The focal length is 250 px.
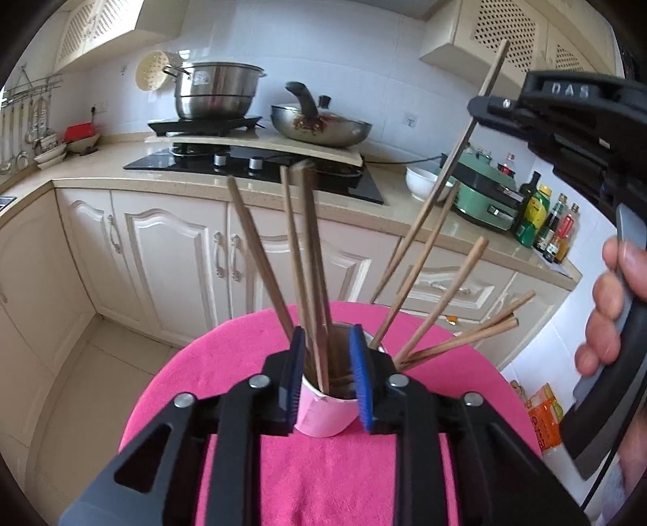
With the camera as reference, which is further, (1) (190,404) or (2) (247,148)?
(2) (247,148)

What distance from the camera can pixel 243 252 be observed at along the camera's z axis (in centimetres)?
59.4

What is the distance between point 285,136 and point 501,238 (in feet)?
2.477

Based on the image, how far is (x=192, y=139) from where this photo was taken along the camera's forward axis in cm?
53.4

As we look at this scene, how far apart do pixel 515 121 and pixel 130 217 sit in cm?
80.9

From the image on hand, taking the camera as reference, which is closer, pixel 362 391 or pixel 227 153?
pixel 362 391

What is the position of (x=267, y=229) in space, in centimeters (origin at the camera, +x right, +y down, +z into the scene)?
(-13.5, -9.4, 55.4)

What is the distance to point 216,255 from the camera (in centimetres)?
60.1

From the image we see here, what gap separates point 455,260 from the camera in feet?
1.879

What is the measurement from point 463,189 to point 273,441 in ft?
2.515

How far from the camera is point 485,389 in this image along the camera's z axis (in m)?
0.300

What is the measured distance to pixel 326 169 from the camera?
0.670 m

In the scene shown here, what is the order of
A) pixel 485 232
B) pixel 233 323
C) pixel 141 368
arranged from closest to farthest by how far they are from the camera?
pixel 233 323
pixel 485 232
pixel 141 368

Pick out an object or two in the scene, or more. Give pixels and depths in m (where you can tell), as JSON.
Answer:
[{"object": "kitchen counter", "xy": [121, 162]}, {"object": "steel pot", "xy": [216, 91], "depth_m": 0.522}, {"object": "hob", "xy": [250, 162], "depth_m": 0.557}, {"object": "blurred chopstick", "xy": [313, 263]}, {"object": "pink cloth", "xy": [323, 477], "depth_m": 0.185}, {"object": "pink cup", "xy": [323, 414], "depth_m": 0.181}]

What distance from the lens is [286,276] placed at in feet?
2.086

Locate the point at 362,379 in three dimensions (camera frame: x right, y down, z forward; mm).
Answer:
(13, 39, 81)

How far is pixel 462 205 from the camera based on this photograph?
65.4 cm

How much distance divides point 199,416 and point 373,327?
333 mm
